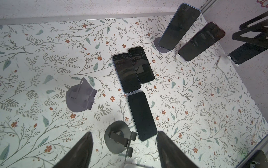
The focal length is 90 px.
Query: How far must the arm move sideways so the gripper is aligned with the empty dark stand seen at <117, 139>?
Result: 2.1 centimeters left
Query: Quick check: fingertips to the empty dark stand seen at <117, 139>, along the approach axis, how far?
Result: 10.5 centimeters
